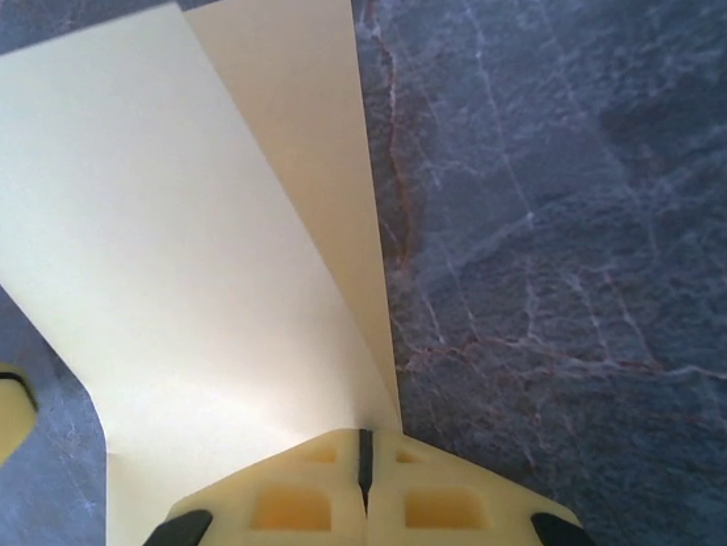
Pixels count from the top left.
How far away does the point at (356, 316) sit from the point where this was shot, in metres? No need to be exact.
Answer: 0.08 metres.
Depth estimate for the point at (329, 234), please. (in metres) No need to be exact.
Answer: The point at (329, 234) sits about 0.08 metres away.
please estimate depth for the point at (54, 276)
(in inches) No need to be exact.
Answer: The camera is 5 inches from the point at (54, 276).
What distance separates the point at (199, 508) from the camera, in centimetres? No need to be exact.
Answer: Looks like 7 centimetres.
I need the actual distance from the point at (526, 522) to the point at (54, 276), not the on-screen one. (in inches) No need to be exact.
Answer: I get 5 inches.
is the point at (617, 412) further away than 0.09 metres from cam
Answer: no
